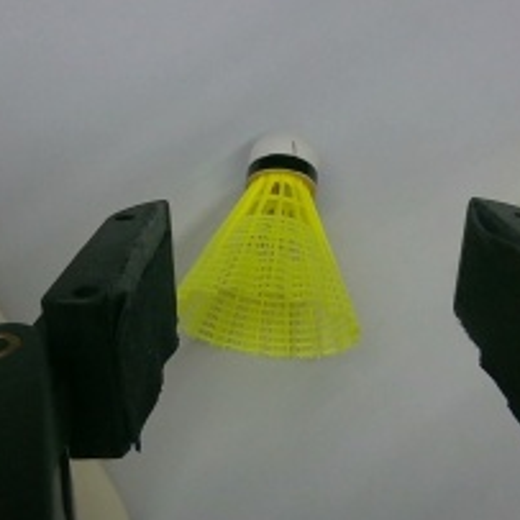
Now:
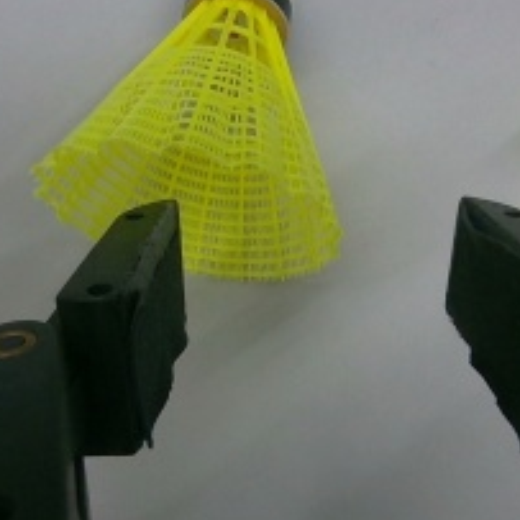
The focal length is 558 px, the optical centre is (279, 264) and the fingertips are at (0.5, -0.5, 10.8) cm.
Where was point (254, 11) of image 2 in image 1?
[295, 182]
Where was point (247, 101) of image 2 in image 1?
[294, 252]
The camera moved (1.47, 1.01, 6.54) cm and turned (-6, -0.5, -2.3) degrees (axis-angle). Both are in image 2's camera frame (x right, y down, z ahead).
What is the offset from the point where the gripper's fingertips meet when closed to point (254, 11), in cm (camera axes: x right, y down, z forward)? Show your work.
In image 1: (295, 182)
Lens distortion: small
With the camera's turn undone = (295, 182) rotated by (6, 0.5, 2.3) degrees = (305, 122)
Shift in y = 122 − 11 = 111 px
Pixels from centre = 122 − 264 = -142 px
Depth = (focal length × move down − pixels from centre × move ahead) / shift = (558 × 1.01 − (-142) × 6.54) / 111 = (563.58 − (-928.68)) / 111 = 1492.26 / 111 = 13.4 cm
Right of the camera = (x − centre x) × depth / focal length = (254 − 279) × 13.4 / 558 = -0.6 cm
Down from the camera = (y − centre y) × depth / focal length = (11 − 264) × 13.4 / 558 = -6.1 cm
From the fingertips = (right, down, depth) − fingertips = (-0.6, -6.1, 13.4) − (0.5, -0.5, 10.8) = (-1.1, -5.6, 2.6) cm
Between the fingers? no
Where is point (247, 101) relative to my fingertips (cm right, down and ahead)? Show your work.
In image 1: (294, 252)
Lens distortion: small
With the camera's turn undone = (294, 252) rotated by (6, 0.5, 2.3) degrees = (301, 194)
Shift in y = 194 − 101 = 93 px
Pixels from centre = 194 − 264 = -70 px
Depth = (focal length × move down − pixels from centre × move ahead) / shift = (558 × 1.01 − (-70) × 6.54) / 93 = (563.58 − (-457.8)) / 93 = 1021.38 / 93 = 11.0 cm
Right of the camera = (x − centre x) × depth / focal length = (247 − 279) × 11.0 / 558 = -0.6 cm
Down from the camera = (y − centre y) × depth / focal length = (101 − 264) × 11.0 / 558 = -3.2 cm
From the fingertips = (right, down, depth) − fingertips = (-0.6, -3.2, 11.0) − (0.5, -0.5, 10.8) = (-1.1, -2.7, 0.2) cm
Between the fingers? no
